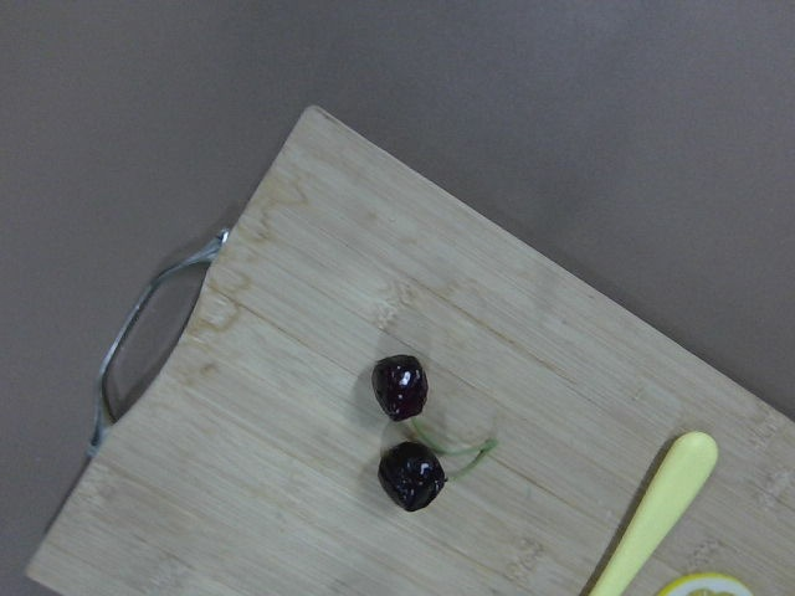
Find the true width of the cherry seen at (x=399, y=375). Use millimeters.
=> 21
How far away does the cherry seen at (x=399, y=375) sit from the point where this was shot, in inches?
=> 8.8
